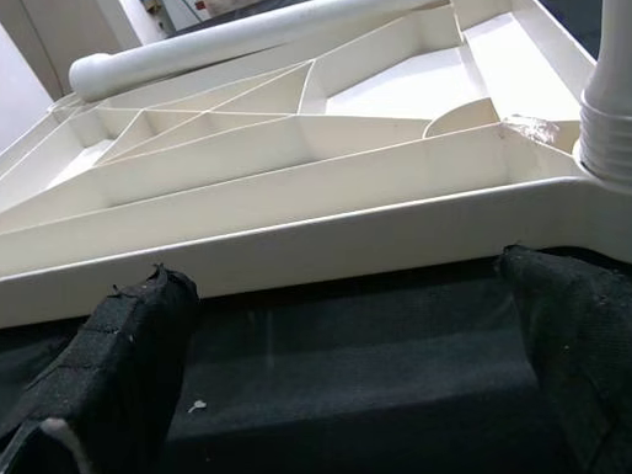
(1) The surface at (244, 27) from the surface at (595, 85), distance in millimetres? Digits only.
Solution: 311
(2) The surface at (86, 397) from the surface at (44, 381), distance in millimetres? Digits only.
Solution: 7
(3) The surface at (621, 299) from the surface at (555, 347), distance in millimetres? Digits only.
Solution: 17
